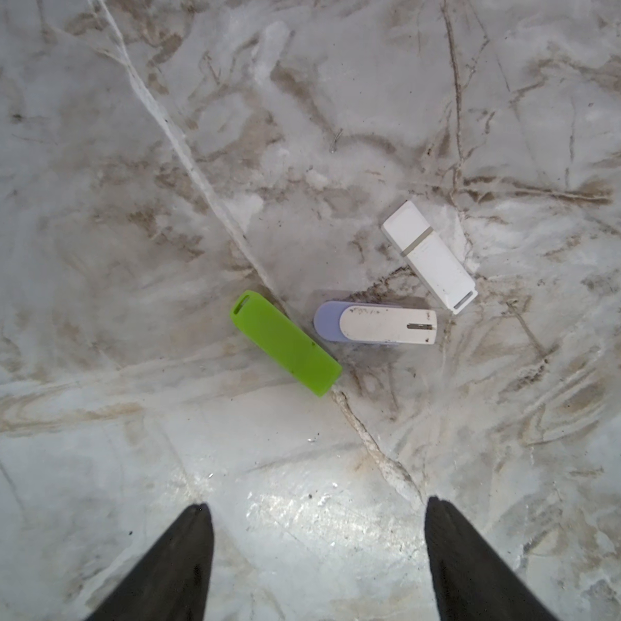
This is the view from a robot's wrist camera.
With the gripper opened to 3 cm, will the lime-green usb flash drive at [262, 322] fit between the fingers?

yes

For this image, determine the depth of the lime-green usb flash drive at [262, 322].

160 mm

